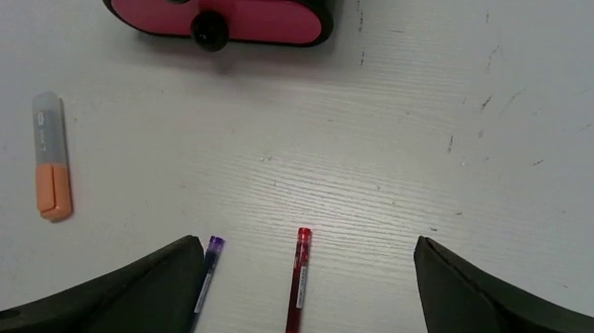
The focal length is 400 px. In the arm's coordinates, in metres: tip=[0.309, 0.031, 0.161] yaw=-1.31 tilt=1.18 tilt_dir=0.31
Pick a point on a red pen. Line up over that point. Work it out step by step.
Red pen: pixel (295, 303)
Where the gripper would land: (342, 282)
Error right in the image ≈ -0.034 m
Error up in the image ≈ -0.015 m
Image right, in the arm's axes = (cos(yaw), sin(yaw)) = (cos(-1.31), sin(-1.31)) = (0.258, -0.966)
Image up, in the arm's axes = (-sin(yaw), cos(yaw)) = (0.966, 0.258)
Move = error right · image right + error up · image up = -0.034 · (0.258, -0.966) + (-0.015) · (0.966, 0.258) = (-0.023, 0.029) m
New position = tip + move = (0.309, 0.031) + (-0.023, 0.029) = (0.286, 0.060) m
Distance to move = √((-0.023)² + 0.029²) = 0.037 m
Lined up before moving (within 0.02 m)? 0.037 ≥ 0.02, so no
